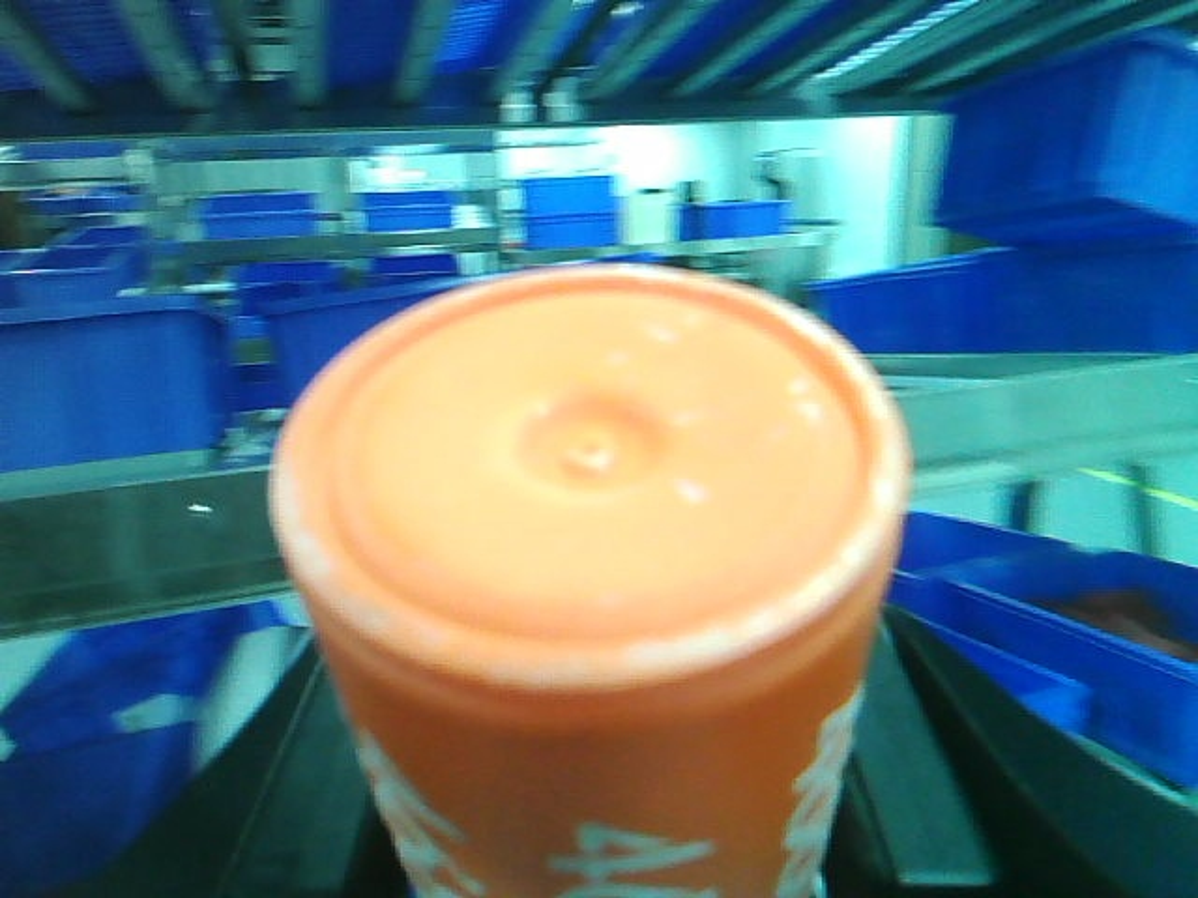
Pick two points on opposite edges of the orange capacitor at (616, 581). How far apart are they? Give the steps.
Actual size ≈ 4.7 cm
Edges: (294, 581), (888, 581)
Size in the image = 888 - 294 = 594 px
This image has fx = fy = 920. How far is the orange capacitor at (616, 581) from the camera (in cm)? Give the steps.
Depth = focal length × actual size / size in the image = 920 × 4.7 / 594 = 7.3 cm
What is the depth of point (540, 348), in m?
0.085
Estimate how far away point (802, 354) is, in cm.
8.4
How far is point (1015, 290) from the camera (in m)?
1.282
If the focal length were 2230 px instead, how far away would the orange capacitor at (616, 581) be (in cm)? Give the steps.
Depth = focal length × actual size / size in the image = 2230 × 4.7 / 594 = 17.6 cm
